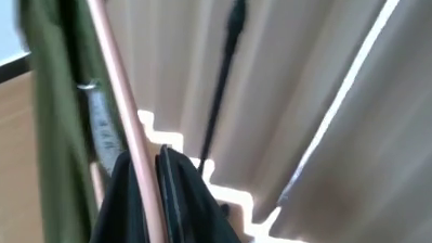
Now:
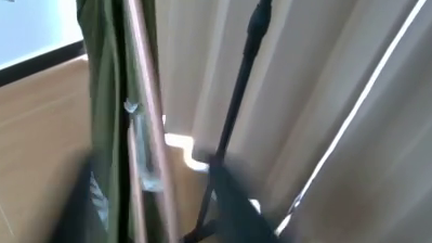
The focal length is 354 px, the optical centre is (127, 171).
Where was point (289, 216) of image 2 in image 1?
[279, 208]
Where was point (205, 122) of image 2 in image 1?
[193, 119]
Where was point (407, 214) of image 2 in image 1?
[389, 205]
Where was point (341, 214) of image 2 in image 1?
[326, 207]
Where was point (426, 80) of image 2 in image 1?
[401, 73]
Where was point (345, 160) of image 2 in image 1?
[327, 153]
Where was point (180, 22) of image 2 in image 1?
[160, 20]
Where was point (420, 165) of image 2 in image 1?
[399, 156]
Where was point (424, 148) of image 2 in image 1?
[402, 139]
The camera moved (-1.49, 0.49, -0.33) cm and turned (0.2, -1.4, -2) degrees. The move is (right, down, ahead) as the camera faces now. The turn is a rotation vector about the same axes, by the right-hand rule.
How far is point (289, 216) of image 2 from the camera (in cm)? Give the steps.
Match in image 1: (279, 208)
Lens distortion: small
Corrected for the turn = (279, 208) rotated by (-0.2, 1.4, 2) degrees = (288, 215)
Disparity in x = 288 - 289 = -1 px, too small to triangulate
Depth ≈ 103.6 cm
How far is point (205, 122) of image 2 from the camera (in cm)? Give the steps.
Match in image 1: (193, 119)
Lens distortion: small
Corrected for the turn = (193, 119) rotated by (-0.2, 1.4, 2) degrees = (204, 123)
Disparity in x = 204 - 205 = -1 px, too small to triangulate
Depth ≈ 111.1 cm
